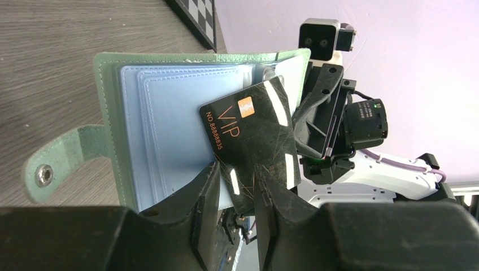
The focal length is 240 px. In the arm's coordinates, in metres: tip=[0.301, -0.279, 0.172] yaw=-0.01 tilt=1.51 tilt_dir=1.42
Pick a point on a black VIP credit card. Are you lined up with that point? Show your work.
Black VIP credit card: at (254, 135)
Spot straight below the gripper: (55, 195)
Offset right in the image ≈ -0.008 m (as if seen from straight overhead; perspective puts the point's pixel right of the landing spot)
Offset up in the image ≈ 0.013 m
Image right, in the arm's axes = (cos(yaw), sin(yaw)) = (cos(-0.01), sin(-0.01)) = (1.000, -0.010)
Image up, in the arm's axes = (-sin(yaw), cos(yaw)) = (0.010, 1.000)
Move = offset right × image right + offset up × image up = -0.008 × (1.000, -0.010) + 0.013 × (0.010, 1.000) = (-0.008, 0.013) m
Goal = tip + move = (0.301, -0.279) + (-0.008, 0.013) = (0.293, -0.266) m
Distance to move = √((-0.008)² + 0.013²) = 0.015 m
Lined up (within 0.02 m)? 0.015 < 0.02, so yes
